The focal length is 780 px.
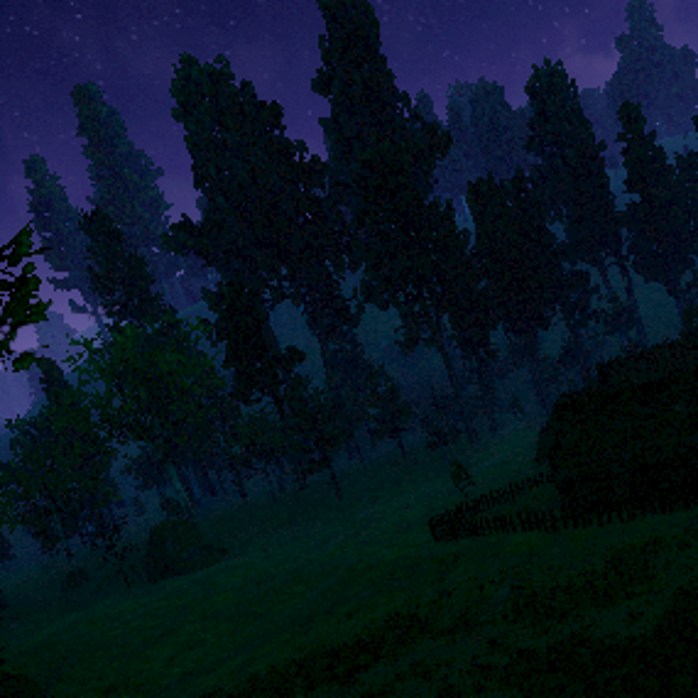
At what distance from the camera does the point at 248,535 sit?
81.0 meters

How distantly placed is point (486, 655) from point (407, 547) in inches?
856

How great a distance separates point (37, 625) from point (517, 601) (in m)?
53.5

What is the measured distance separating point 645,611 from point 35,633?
5797cm

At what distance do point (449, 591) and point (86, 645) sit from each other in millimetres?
30205

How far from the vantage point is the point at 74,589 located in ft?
264

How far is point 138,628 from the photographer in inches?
2229

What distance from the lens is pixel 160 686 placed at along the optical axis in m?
41.4

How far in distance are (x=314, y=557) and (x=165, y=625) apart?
1412 centimetres

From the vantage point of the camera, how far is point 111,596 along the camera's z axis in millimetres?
75459

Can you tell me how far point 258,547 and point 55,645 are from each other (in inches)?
850

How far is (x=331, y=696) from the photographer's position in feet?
98.8

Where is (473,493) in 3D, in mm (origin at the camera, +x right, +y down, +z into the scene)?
(11359, 13008, 69194)

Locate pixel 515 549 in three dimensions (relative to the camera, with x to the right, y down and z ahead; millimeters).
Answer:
(8816, 10592, 39897)

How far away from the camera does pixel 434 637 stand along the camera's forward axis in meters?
33.1

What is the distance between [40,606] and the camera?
78.4m

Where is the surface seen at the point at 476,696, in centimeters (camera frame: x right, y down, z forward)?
(411, 1128, 2422)

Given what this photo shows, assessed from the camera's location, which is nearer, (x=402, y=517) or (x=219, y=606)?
(x=219, y=606)

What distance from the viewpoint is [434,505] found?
69835mm
